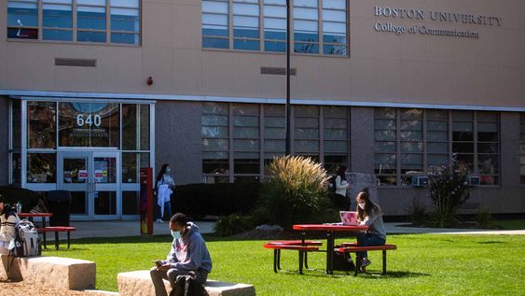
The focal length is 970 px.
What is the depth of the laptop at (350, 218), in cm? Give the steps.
Edge pixels: (340, 218), (357, 218)
Actual size: about 27.6 cm
Size in the image = 357 - 340 = 17 px
Depth = focal length * actual size / size in the image = 970 * 27.6 / 17 = 1574.8 cm
